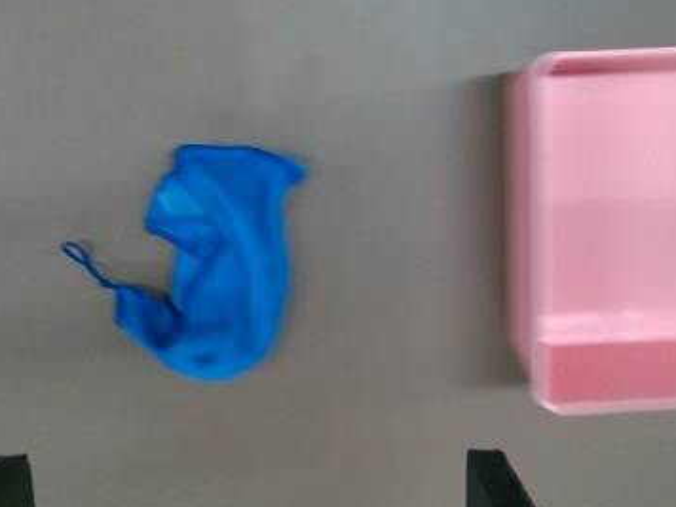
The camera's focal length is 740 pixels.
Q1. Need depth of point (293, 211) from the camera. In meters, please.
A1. 0.578 m

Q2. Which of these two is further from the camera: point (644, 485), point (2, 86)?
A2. point (644, 485)

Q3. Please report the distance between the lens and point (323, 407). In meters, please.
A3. 0.616 m

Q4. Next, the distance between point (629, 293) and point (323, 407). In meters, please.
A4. 0.261 m

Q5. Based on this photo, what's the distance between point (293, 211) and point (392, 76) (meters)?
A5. 0.129 m

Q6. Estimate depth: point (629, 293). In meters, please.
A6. 0.595 m

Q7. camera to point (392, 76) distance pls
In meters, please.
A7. 0.554 m

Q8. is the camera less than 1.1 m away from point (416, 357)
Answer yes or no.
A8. yes

